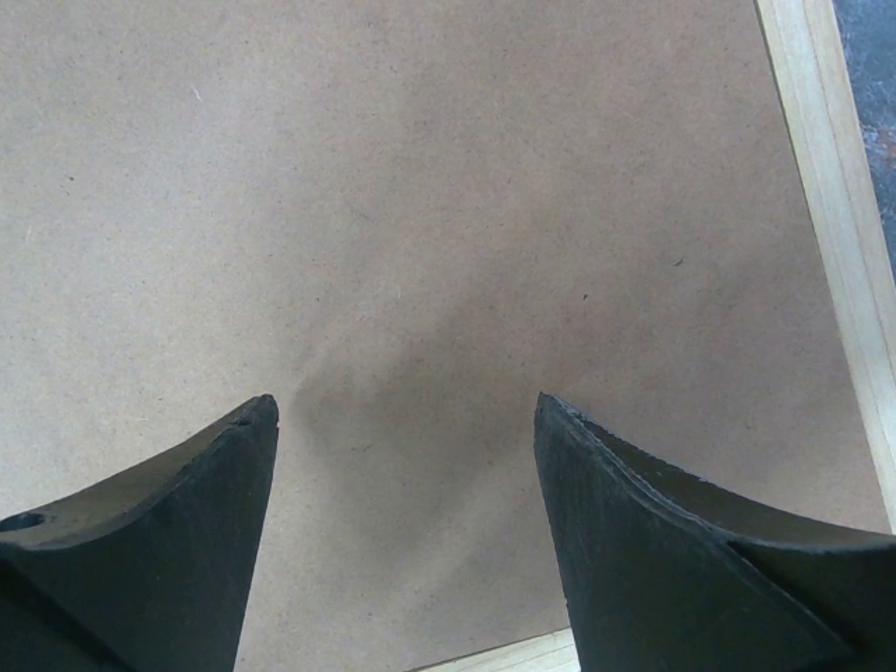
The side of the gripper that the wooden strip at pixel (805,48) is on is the right.
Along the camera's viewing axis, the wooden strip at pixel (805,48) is 143 millimetres out.
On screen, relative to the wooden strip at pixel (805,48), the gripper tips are lower.
